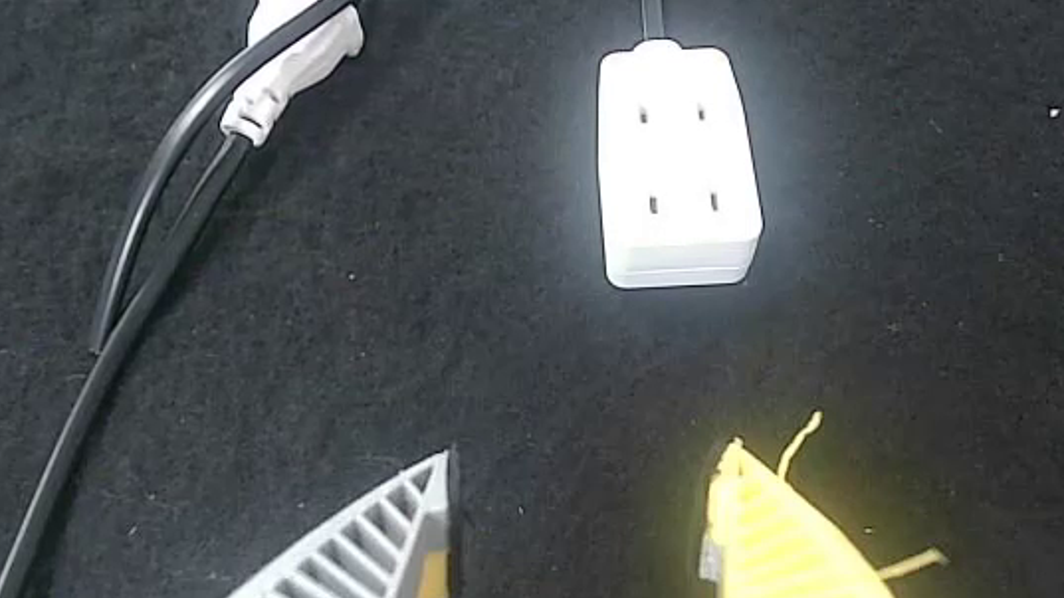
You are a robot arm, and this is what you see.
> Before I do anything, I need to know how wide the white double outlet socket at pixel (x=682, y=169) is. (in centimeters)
3.0 centimeters.
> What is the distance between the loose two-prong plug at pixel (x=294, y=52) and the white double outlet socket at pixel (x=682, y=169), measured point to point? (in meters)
0.088 meters.
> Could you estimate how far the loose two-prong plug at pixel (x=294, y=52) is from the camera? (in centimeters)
19.5 centimeters.
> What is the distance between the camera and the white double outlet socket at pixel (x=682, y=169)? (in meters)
0.176 meters.
